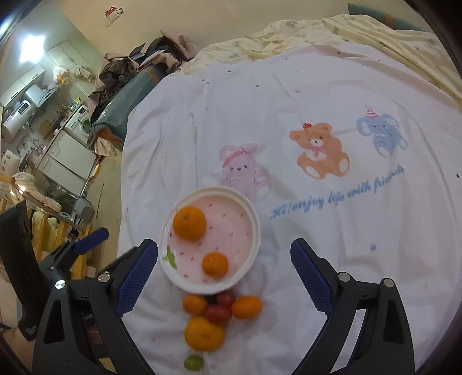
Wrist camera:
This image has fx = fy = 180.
(1) Check whether the width of the big yellow-orange fruit at [190, 221] is under 6 inches.
Solution: Yes.
(2) How far away from the viewer does the sheet at [357, 155] sit? Round it. Reply in plain English.
Solution: Close to 10 inches.
(3) What is the Euclidean distance between the sheet at [357, 155] and the small orange at [215, 266]? Round it. Reply in plain English.
Solution: Close to 12 inches.
